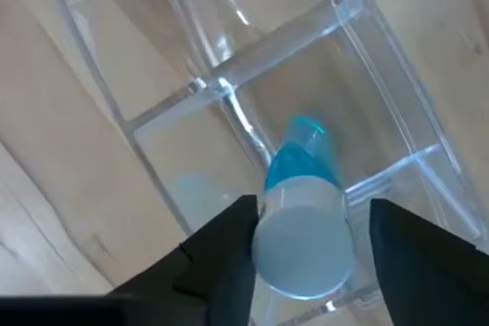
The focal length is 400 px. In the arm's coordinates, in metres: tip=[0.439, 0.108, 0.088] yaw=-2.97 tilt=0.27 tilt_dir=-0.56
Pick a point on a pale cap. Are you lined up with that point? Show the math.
Pale cap: at (300, 226)
Going straight down, the gripper lands at: (315, 213)
Gap right in the image ≈ 0.000 m
Gap up in the image ≈ 0.005 m (measured parallel to the ground, though from here the point appears below the landing spot)
Image right, in the arm's axes = (cos(yaw), sin(yaw)) = (cos(-2.97), sin(-2.97)) = (-0.985, -0.171)
Image up, in the arm's axes = (-sin(yaw), cos(yaw)) = (0.171, -0.985)
Move = gap right * image right + gap up * image up = 0.000 * (-0.985, -0.171) + 0.005 * (0.171, -0.985) = (0.001, -0.005) m
New position = tip + move = (0.439, 0.108) + (0.001, -0.005) = (0.440, 0.103) m
Length of the move = sqrt(0.001^2 + (-0.005)^2) = 0.005 m
Lined up (within 0.02 m)? 0.005 < 0.02, so yes
